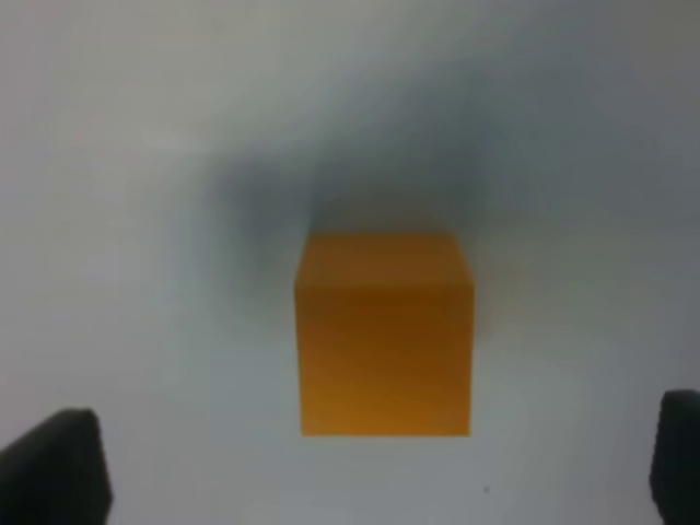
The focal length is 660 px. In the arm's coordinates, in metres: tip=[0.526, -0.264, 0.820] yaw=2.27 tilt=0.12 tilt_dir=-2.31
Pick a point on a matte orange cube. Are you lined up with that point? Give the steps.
Matte orange cube: pixel (384, 334)
Going straight down, the gripper lands at: (369, 365)
Offset right in the image ≈ 0.004 m
Offset up in the image ≈ 0.007 m
Image right, in the arm's axes = (cos(yaw), sin(yaw)) = (cos(2.27), sin(2.27)) = (-0.644, 0.765)
Image up, in the arm's axes = (-sin(yaw), cos(yaw)) = (-0.765, -0.644)
Move = offset right · image right + offset up · image up = 0.004 · (-0.644, 0.765) + 0.007 · (-0.765, -0.644) = (-0.008, -0.001) m
New position = tip + move = (0.526, -0.264) + (-0.008, -0.001) = (0.518, -0.265) m
Length of the move = √((-0.008)² + (-0.001)²) = 0.008 m
Lined up (within 0.02 m)? 0.008 < 0.02, so yes
